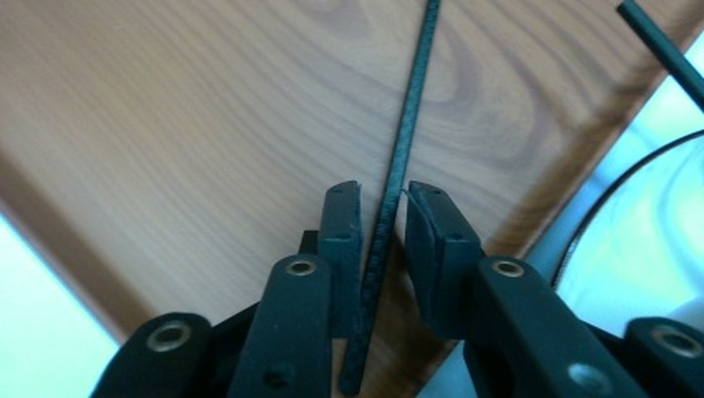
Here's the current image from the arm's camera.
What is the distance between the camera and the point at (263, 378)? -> It's about 0.047 metres away.
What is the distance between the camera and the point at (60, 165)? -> It's about 0.110 metres away.
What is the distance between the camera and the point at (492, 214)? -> It's about 0.119 metres away.
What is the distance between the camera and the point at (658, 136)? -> It's about 0.131 metres away.
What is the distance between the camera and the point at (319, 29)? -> It's about 0.130 metres away.
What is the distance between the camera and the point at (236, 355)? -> It's about 0.064 metres away.
